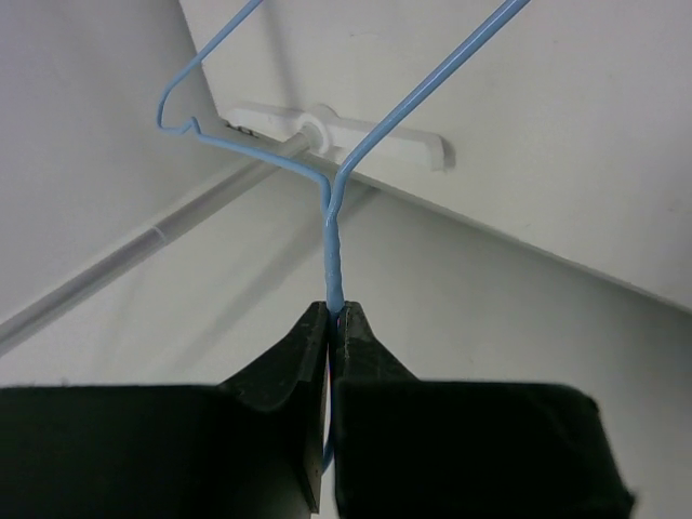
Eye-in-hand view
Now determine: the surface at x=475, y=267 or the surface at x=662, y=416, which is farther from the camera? the surface at x=475, y=267
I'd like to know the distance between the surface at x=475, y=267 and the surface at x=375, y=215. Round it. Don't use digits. eighteen centimetres
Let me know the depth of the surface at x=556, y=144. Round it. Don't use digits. thirty-six centimetres
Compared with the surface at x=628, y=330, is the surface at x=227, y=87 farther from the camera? yes
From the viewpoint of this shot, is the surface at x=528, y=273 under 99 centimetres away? yes
